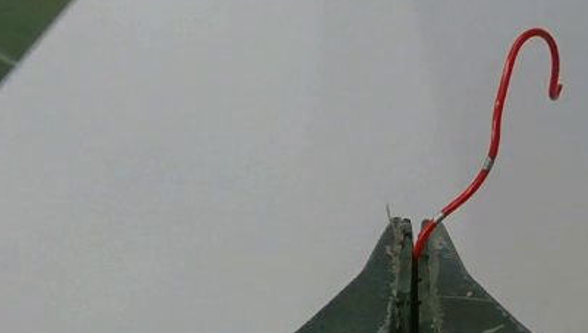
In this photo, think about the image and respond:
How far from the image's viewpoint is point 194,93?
2.465ft

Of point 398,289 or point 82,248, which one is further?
point 82,248

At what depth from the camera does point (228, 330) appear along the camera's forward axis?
0.702m

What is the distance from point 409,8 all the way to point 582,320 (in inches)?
17.84

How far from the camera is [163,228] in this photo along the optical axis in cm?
71.9

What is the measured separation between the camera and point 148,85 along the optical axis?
748mm

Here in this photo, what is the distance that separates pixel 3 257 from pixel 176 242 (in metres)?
0.163

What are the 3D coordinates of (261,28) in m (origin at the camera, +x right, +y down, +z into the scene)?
(-0.035, -0.165, 0.775)

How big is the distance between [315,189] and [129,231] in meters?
0.202

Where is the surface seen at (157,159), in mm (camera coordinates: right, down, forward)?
(-144, -8, 733)

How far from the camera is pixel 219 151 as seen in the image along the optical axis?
2.428 feet

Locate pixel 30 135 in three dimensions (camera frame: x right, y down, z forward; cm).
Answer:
(-26.9, -3.3, 72.4)

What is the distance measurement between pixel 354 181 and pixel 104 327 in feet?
0.993

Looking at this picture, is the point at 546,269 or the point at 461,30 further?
the point at 461,30

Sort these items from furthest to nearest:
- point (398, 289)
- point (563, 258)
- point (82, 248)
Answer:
point (563, 258)
point (82, 248)
point (398, 289)

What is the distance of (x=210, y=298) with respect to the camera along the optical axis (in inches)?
27.85

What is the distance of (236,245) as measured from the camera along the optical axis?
721mm

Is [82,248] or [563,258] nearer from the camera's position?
[82,248]

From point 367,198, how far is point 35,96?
37.3 centimetres

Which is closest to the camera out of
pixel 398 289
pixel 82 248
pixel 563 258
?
pixel 398 289

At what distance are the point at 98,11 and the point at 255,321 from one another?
388 millimetres

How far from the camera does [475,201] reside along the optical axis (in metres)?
0.761

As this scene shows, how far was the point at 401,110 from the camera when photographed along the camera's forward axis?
0.770m
